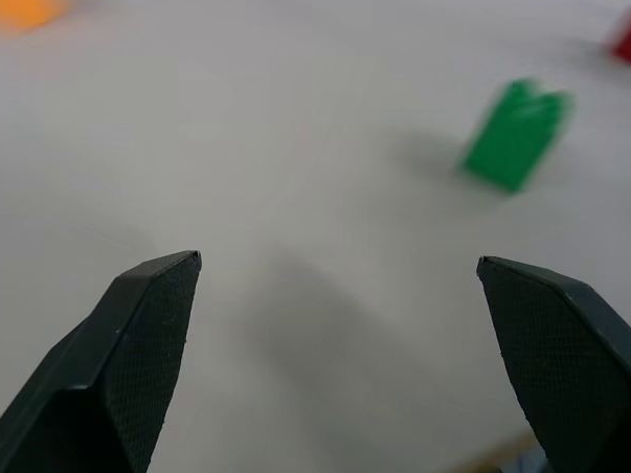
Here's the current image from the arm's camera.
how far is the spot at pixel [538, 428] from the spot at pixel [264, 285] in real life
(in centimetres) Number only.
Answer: 9
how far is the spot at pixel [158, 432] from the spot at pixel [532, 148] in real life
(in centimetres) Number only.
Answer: 18
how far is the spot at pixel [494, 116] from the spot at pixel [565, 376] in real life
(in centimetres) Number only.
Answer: 15
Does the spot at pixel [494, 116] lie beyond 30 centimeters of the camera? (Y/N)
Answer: N.
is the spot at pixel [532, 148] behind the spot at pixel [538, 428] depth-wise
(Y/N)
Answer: Y.
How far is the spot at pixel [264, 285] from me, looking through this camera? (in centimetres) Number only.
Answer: 14
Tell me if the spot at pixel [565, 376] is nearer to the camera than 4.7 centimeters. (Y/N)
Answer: N.
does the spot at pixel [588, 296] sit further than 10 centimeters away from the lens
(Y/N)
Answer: N.
